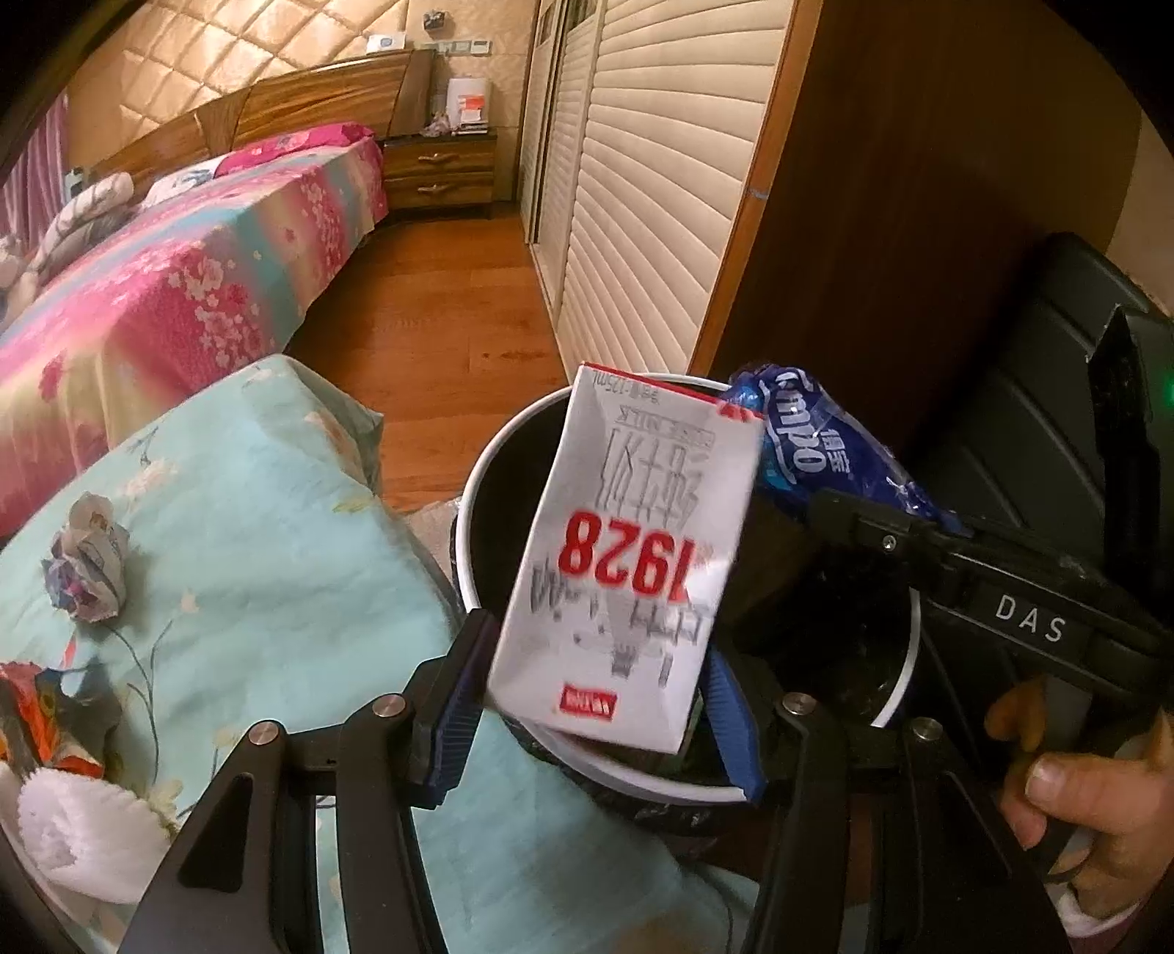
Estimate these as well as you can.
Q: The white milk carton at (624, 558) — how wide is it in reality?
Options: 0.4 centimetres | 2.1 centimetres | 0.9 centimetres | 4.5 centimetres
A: 4.5 centimetres
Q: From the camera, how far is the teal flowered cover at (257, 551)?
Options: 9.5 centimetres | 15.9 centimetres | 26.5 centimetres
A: 15.9 centimetres
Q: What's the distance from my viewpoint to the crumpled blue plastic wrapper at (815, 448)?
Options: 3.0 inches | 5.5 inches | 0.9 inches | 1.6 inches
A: 5.5 inches
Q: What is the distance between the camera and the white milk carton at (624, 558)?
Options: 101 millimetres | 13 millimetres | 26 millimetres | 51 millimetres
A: 101 millimetres
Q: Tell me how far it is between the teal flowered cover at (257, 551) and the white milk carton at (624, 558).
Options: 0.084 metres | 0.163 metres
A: 0.163 metres
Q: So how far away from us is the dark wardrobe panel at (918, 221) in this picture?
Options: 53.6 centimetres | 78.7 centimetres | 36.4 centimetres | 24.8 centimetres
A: 24.8 centimetres
